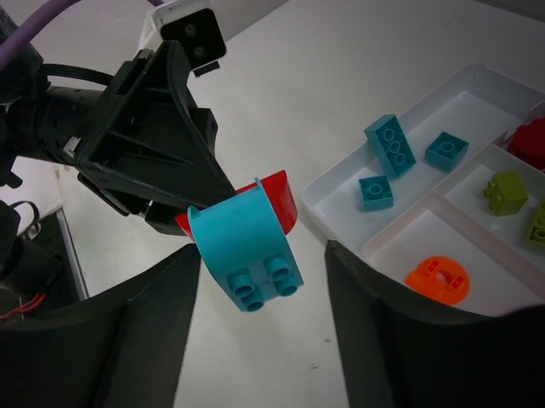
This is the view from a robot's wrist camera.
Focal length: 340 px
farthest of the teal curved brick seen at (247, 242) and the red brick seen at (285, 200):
red brick
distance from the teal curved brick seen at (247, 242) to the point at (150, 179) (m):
0.08
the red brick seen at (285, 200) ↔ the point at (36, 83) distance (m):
0.19
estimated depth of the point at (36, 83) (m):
0.22
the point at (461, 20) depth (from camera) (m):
0.49
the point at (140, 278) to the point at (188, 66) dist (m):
0.18
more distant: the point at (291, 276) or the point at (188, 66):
point at (188, 66)
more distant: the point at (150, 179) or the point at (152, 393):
point at (150, 179)
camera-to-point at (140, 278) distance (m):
0.10
